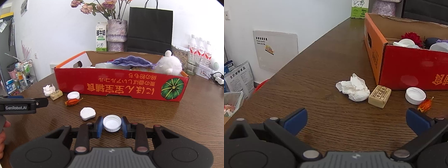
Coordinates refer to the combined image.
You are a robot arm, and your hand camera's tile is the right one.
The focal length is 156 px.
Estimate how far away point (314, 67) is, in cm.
26.8
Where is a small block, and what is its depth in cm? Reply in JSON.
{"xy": [379, 96], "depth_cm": 19.6}
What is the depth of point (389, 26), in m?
0.399
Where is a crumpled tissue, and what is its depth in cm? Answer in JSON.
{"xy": [354, 87], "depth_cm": 19.7}
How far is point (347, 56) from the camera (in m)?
0.317
